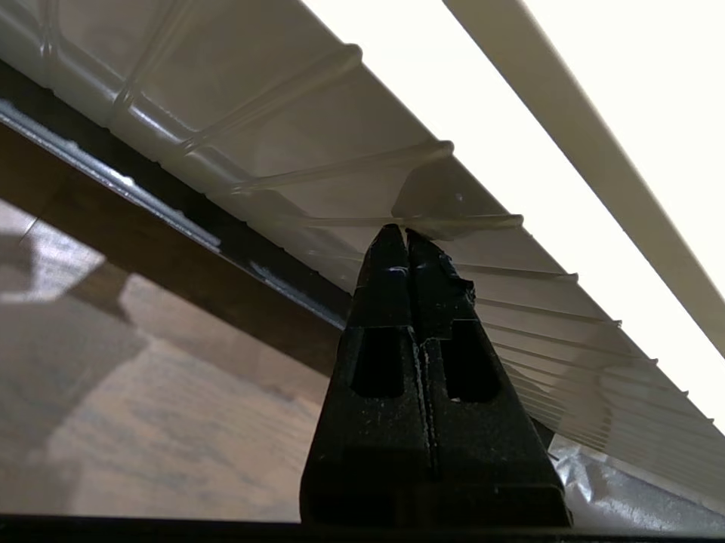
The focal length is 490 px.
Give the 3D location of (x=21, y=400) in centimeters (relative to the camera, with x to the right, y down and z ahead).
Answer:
(-28.6, 10.8, 40.4)

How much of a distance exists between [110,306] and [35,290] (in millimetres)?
58

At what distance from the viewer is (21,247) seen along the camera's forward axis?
395mm

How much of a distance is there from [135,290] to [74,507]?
0.201m

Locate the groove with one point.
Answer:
(176,219)

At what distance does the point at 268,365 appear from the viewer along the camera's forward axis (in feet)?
1.702

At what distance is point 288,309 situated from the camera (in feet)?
1.714

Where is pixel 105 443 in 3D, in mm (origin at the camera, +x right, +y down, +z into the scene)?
(-235, 158, 441)

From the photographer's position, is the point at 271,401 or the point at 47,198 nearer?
the point at 47,198

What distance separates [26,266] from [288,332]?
0.806ft

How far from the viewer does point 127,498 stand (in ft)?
1.491

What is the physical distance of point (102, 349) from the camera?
1.419ft

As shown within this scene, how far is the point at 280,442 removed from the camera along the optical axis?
0.535m

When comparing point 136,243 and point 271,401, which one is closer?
point 136,243

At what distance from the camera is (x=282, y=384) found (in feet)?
1.738

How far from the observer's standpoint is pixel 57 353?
16.34 inches

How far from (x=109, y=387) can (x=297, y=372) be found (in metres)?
0.187
